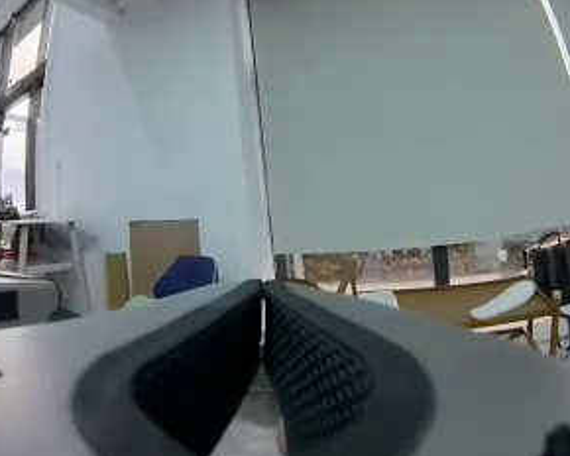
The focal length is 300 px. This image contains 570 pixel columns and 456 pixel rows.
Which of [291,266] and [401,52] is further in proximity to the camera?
[291,266]

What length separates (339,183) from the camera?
1.610 meters

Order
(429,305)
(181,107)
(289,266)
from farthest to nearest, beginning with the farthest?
(289,266) > (181,107) > (429,305)

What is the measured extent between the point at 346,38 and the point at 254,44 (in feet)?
2.023

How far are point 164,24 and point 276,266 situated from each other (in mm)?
1859

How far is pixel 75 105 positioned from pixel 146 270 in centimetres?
166.8

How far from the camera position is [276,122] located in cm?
168.7

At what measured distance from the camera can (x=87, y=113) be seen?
6.837 feet

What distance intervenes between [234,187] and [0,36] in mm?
6528

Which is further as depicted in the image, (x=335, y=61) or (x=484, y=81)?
(x=335, y=61)

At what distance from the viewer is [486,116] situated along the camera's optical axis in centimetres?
127.4

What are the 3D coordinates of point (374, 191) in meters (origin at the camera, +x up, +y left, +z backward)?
(0.179, -0.474, -1.547)

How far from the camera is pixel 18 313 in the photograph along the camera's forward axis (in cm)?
14.1

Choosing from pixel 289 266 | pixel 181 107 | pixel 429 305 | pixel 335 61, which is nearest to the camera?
pixel 429 305

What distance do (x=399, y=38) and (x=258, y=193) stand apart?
1.203 metres

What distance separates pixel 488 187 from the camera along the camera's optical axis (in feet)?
4.387

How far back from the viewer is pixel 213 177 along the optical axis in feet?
5.507

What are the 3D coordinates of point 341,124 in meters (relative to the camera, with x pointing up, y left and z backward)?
(0.554, -0.317, -1.548)

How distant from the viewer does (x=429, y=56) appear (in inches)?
51.58

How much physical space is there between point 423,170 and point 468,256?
27.05 inches

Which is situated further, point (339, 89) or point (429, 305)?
point (339, 89)

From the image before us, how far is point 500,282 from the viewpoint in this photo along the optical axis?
1.057 meters

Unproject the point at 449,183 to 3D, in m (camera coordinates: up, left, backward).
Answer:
(0.186, -0.830, -1.405)
